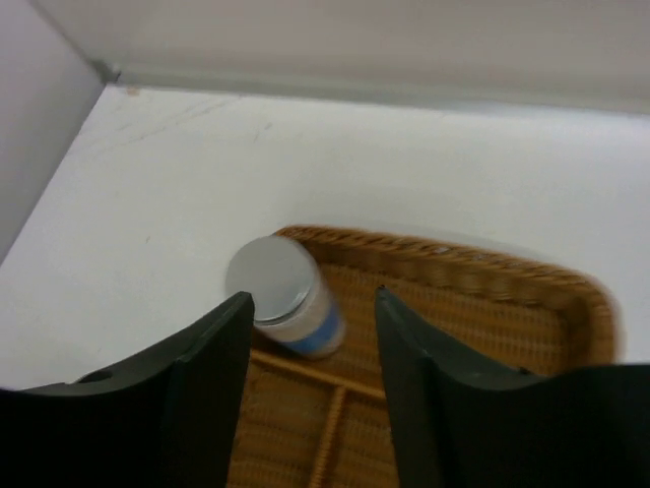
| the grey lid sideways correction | 3 centimetres left |
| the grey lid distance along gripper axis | 7 centimetres |
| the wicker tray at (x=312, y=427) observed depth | 35 centimetres |
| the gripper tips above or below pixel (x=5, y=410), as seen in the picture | above |
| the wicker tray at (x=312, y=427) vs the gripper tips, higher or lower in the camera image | lower |
